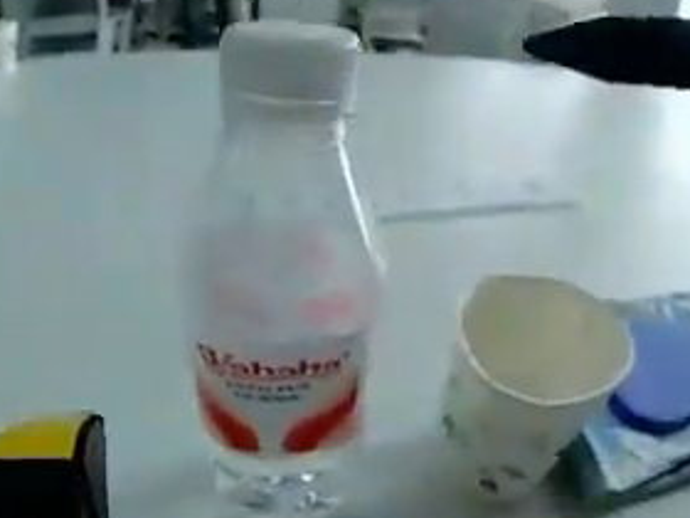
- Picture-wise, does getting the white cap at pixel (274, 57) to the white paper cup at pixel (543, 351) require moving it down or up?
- down
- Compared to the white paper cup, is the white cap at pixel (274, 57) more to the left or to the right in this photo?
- left
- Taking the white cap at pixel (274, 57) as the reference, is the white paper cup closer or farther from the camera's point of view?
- farther
